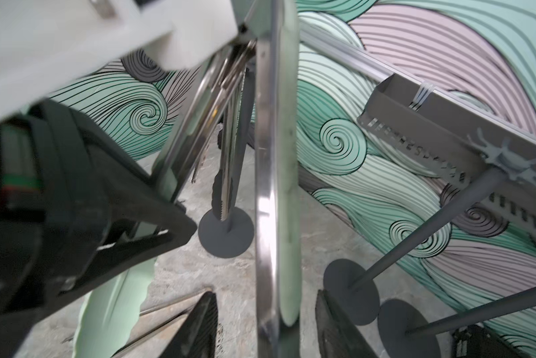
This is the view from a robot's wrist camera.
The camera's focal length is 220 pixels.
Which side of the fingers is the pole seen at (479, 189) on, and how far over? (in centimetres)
right: 28.9 cm
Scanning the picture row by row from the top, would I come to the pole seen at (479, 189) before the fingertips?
yes
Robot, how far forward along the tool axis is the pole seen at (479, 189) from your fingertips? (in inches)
7.9 in
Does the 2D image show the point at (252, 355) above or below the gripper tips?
below
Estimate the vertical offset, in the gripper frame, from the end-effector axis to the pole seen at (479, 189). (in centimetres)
down: 6.3 cm
